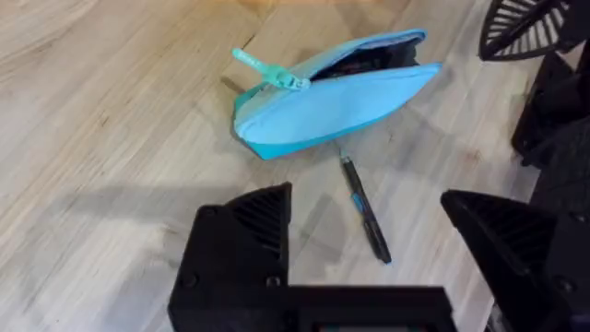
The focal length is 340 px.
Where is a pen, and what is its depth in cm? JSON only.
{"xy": [378, 243], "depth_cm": 38.8}
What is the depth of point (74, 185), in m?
0.307
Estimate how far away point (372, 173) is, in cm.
41.3
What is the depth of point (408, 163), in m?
0.434
